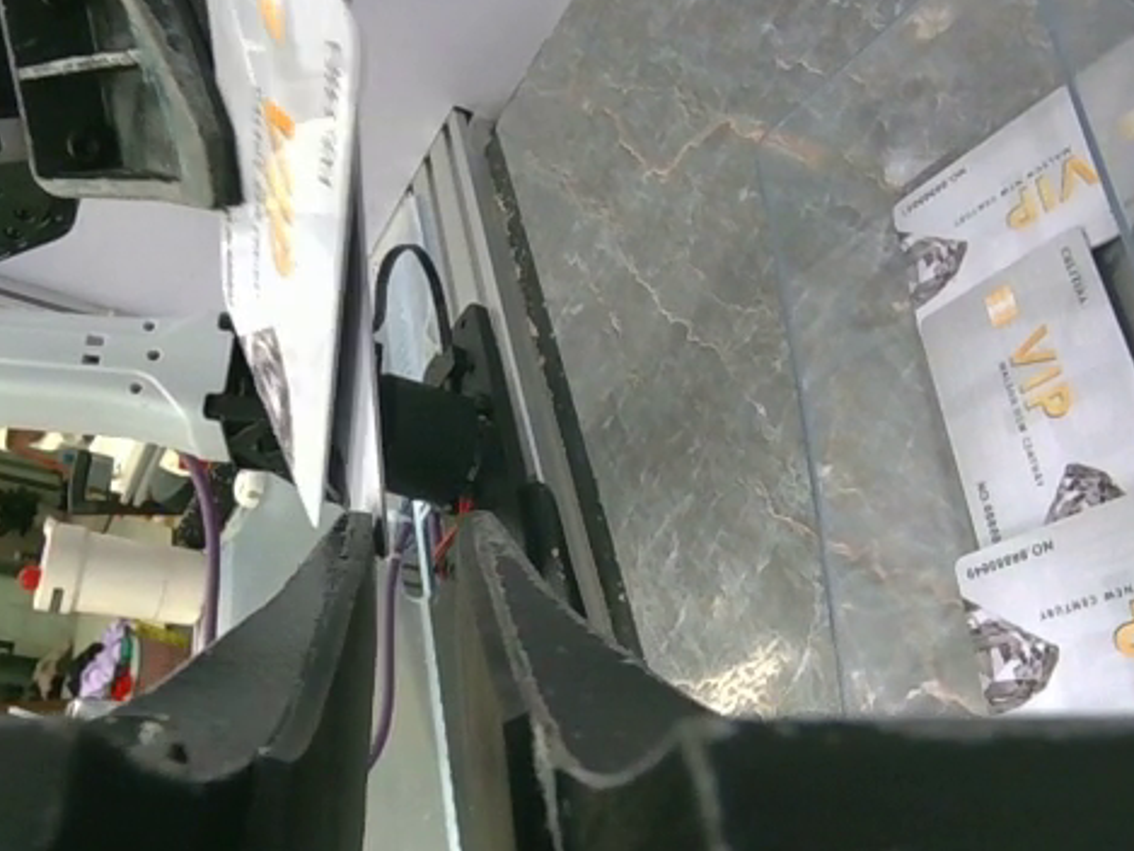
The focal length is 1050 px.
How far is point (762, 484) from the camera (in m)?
0.379
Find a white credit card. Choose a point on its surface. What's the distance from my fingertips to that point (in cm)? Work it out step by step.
Where the fingertips would meet: at (417, 530), depth ≈ 14.9 cm
White credit card: at (1053, 429), depth ≈ 28.0 cm
Forward = object depth - fingertip depth = 28.0 - 14.9 = 13.1 cm
Right of the fingertips ≈ 17.0 cm
Down from the fingertips ≈ -1.2 cm
Distance = √(forward² + right² + down²) = √(13.1² + 17.0² + (-1.2)²) = 21.5 cm
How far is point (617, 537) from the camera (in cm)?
45.4
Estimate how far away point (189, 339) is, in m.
0.500
